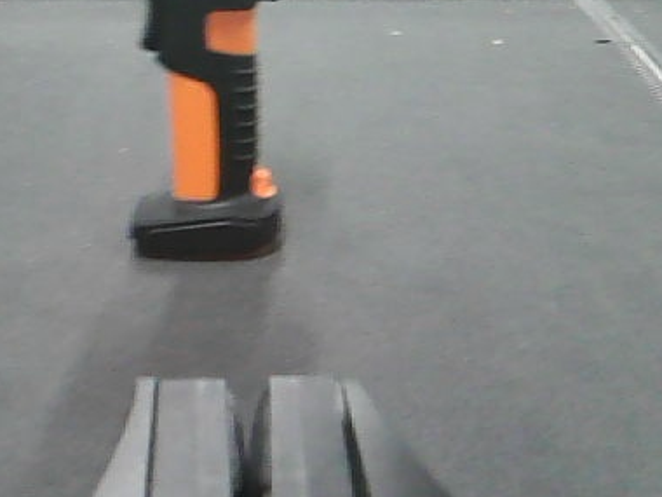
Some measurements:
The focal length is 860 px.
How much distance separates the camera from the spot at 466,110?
61.8 cm.
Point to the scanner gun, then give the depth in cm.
201,58, 39.3 cm
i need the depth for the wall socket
Not visible.
